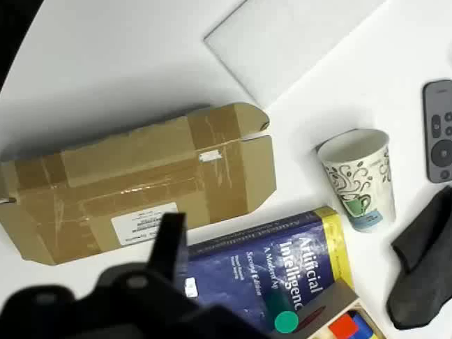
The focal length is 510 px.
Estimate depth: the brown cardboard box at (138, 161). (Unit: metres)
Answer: The depth is 0.546 metres.
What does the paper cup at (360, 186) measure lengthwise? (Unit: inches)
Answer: Roughly 5.0 inches.
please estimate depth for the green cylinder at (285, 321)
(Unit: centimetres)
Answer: About 63.9 centimetres from the camera.
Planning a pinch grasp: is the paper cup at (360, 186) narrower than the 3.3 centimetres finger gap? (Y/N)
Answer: N.
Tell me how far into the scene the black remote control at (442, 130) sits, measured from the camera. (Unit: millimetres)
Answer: 690 millimetres.
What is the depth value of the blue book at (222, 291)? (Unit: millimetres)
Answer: Around 660 millimetres.
